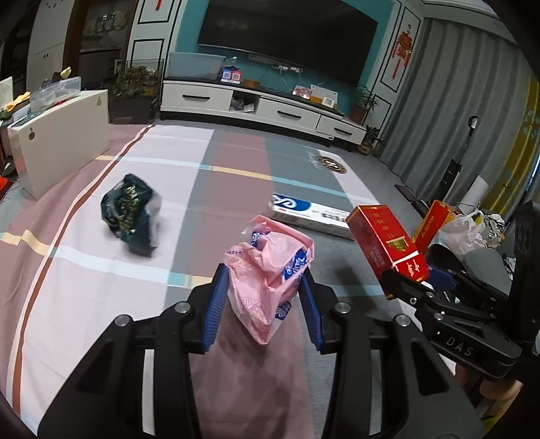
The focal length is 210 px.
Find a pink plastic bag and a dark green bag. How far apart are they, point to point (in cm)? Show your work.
Pink plastic bag: at (267, 267), depth ≈ 10.9 cm
Dark green bag: at (130, 208), depth ≈ 16.6 cm
Difference in the image plane ≈ 12.9 cm
Depth difference = 16.6 - 10.9 = 5.7 cm
Straight-line distance = √(difference in the image plane² + depth difference²) = √(12.9² + 5.7²) = 14.1 cm
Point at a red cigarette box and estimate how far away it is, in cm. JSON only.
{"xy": [387, 246], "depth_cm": 14.7}
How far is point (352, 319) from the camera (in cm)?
6.7
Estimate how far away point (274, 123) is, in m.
1.90
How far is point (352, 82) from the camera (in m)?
1.95
